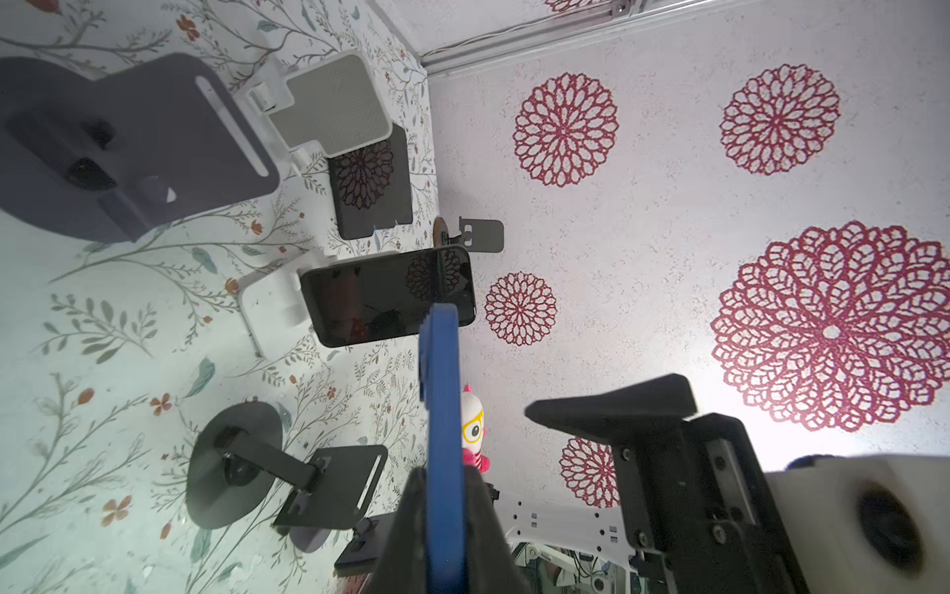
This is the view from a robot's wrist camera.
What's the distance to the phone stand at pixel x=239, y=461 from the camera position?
about 25.4 cm
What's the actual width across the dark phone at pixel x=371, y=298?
about 7.2 cm
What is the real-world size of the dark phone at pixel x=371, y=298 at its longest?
about 14.5 cm
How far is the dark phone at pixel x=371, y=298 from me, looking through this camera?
about 29.0 cm
